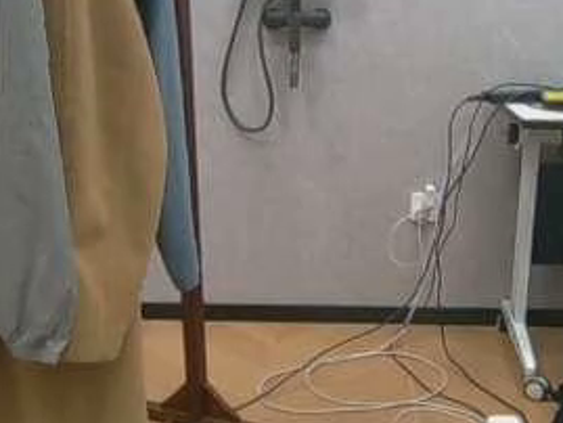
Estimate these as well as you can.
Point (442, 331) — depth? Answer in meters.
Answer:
Point (442, 331) is at a depth of 2.57 meters.
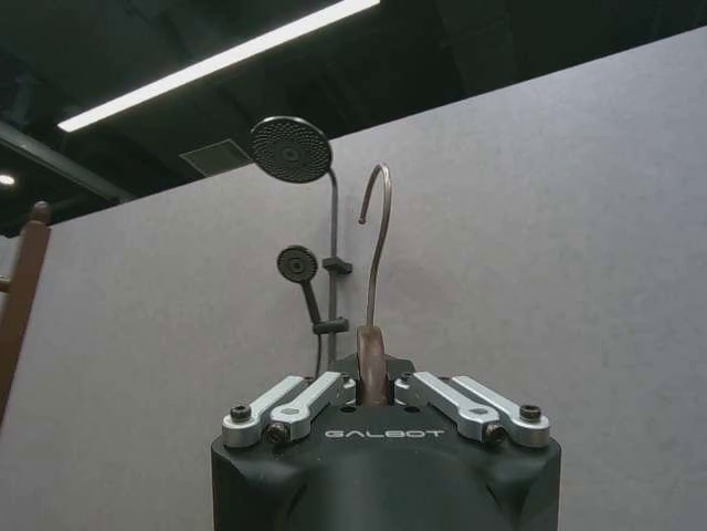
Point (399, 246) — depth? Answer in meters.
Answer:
Point (399, 246) is at a depth of 1.31 meters.
